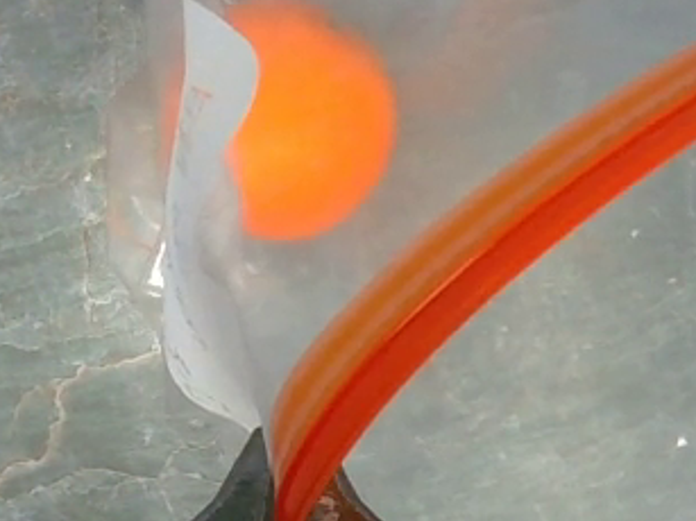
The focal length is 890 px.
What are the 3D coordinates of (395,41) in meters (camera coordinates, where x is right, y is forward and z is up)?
(0.017, 0.343, 0.082)

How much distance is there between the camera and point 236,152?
0.35 metres

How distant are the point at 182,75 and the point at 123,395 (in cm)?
13.6

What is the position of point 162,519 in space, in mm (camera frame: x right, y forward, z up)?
(-84, 386, -117)

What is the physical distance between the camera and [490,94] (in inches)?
13.68

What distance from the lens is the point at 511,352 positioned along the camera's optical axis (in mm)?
372

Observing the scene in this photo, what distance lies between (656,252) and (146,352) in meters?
0.21

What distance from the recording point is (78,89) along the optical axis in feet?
1.12

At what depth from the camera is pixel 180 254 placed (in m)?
0.35

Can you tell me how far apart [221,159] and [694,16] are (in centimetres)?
18.6

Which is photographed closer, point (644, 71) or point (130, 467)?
point (644, 71)

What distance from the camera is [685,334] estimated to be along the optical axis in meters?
0.37

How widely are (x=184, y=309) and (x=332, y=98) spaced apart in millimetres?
102

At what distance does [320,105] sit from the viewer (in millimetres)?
347

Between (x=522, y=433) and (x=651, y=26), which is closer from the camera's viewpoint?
(x=651, y=26)

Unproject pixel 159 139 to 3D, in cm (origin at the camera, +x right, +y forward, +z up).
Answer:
(-7.4, 34.7, 4.7)

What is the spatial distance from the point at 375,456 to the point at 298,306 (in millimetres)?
75

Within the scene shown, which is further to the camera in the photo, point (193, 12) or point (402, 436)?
point (402, 436)

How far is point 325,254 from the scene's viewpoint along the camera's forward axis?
362 millimetres

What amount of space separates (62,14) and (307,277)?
13.8cm

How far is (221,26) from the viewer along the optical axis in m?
0.34
